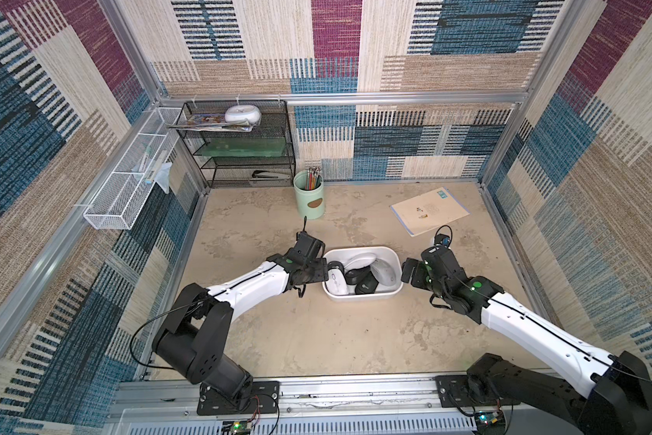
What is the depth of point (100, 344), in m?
0.716
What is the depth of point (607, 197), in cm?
70.9
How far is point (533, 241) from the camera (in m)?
0.981
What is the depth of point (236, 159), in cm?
116.6
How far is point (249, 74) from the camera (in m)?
0.901
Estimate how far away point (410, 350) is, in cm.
82.4
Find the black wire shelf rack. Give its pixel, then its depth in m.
(241, 143), 1.096 m
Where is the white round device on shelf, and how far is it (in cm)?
(239, 114), 91.2 cm
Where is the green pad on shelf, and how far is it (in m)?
(212, 147), 1.007 m
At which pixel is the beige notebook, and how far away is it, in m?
(420, 214), 1.122 m
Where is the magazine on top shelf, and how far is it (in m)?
(196, 121), 0.929 m
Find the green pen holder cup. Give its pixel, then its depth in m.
(309, 187), 1.033 m
